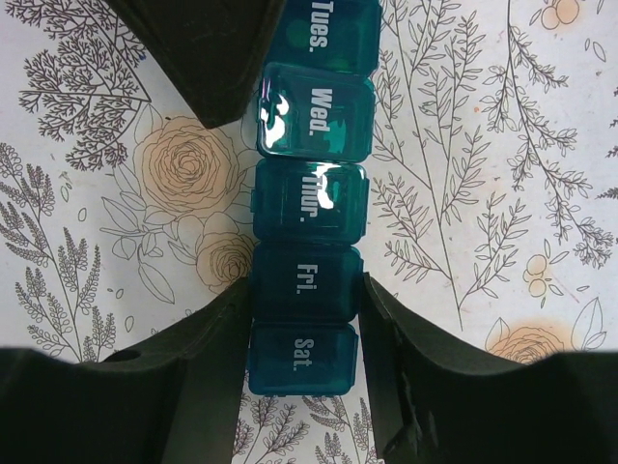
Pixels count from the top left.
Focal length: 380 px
Pixel (550, 196) lies at roughly 16.2 centimetres from the camera.
Pixel (522, 39) lies at roughly 15.2 centimetres from the camera.
Pixel (283, 388) lies at roughly 13.7 centimetres from the camera.
Pixel (206, 32) lies at roughly 8.9 centimetres from the camera.
Pixel (212, 97) lies at roughly 10.2 centimetres from the camera.
